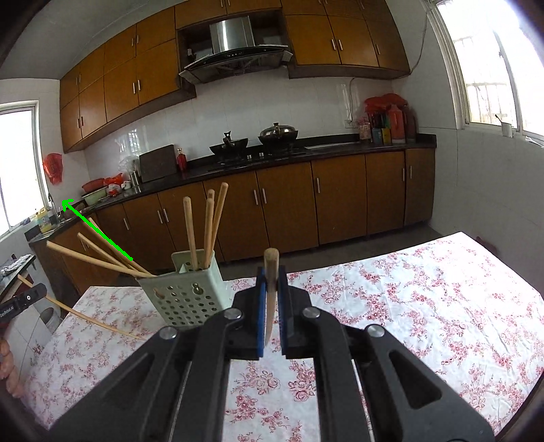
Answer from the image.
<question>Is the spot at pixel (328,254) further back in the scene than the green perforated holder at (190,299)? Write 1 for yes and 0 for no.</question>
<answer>1</answer>
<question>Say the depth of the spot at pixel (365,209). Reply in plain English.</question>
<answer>1.48 meters from the camera.</answer>
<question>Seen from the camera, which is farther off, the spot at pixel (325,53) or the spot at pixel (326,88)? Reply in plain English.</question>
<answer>The spot at pixel (326,88) is more distant.</answer>
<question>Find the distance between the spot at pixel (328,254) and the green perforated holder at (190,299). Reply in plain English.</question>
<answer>My estimate is 1.39 meters.</answer>
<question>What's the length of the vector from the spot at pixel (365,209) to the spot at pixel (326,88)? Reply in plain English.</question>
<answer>Close to 1.18 meters.</answer>
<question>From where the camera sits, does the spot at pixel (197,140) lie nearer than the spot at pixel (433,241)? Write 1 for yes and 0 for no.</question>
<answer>0</answer>
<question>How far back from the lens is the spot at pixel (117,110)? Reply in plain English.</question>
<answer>It's 1.26 meters away.</answer>
